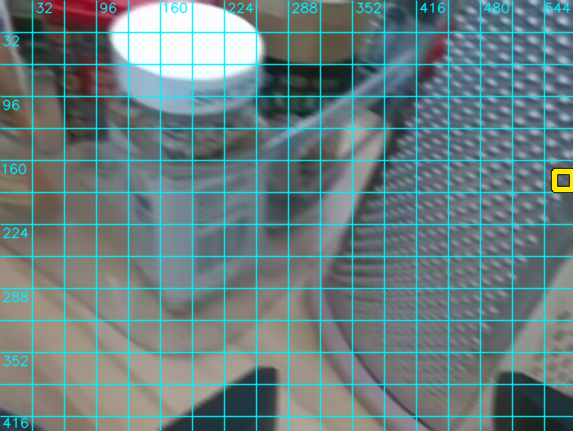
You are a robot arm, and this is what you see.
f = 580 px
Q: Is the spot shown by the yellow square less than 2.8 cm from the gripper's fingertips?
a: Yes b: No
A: b
